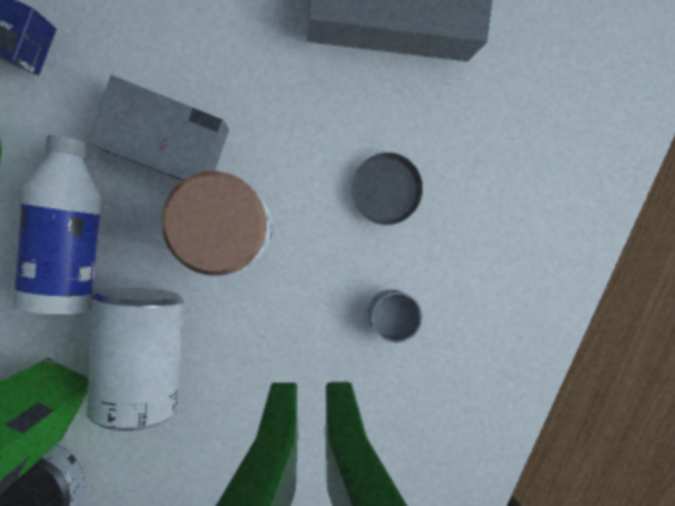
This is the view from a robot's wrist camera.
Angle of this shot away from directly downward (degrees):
6
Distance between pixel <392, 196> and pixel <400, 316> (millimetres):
118
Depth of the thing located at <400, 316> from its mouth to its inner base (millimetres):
23
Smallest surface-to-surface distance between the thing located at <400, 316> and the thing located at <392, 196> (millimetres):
62
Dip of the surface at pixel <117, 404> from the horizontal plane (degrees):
1
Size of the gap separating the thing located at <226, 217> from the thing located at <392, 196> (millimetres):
78
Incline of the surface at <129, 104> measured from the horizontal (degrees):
0
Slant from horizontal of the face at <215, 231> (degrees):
0
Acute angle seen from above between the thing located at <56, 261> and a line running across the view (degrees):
81
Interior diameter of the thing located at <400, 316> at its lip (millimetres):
45
